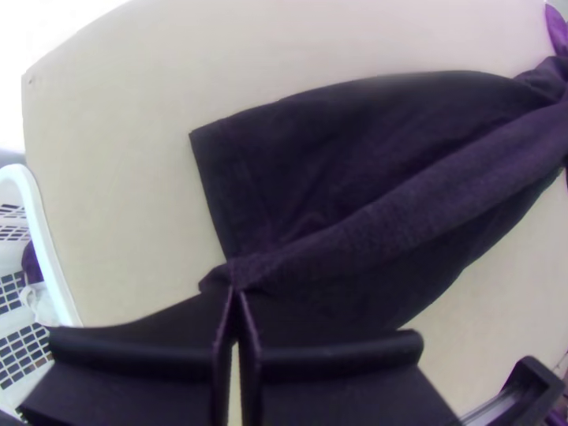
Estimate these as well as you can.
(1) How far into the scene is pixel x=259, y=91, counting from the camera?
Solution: around 20.4 cm
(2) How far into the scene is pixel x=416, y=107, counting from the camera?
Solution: around 19.5 cm
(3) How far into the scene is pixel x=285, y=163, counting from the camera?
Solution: around 19.5 cm
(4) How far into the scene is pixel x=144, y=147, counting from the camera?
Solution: around 19.9 cm
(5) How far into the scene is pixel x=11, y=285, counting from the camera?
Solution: around 35.0 cm
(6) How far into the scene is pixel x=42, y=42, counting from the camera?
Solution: around 18.3 cm
